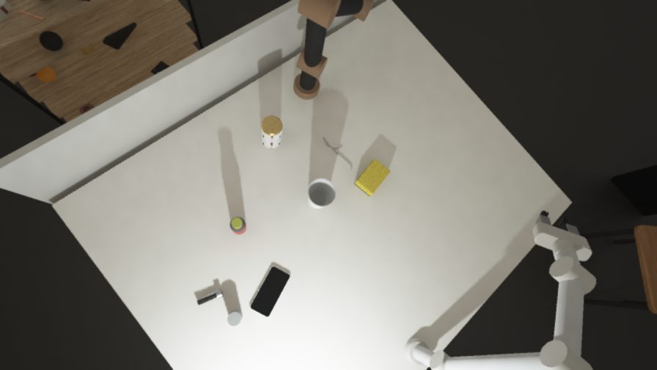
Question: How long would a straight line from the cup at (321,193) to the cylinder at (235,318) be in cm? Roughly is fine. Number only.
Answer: 46

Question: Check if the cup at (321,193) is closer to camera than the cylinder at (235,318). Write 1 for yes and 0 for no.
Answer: 0

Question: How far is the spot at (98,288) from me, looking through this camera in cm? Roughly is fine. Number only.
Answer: 160

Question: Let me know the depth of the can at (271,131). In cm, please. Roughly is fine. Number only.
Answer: 101

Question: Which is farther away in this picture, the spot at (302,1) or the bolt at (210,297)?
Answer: bolt at (210,297)

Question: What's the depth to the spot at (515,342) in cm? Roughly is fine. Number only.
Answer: 193

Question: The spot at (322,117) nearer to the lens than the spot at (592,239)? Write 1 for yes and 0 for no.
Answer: 1

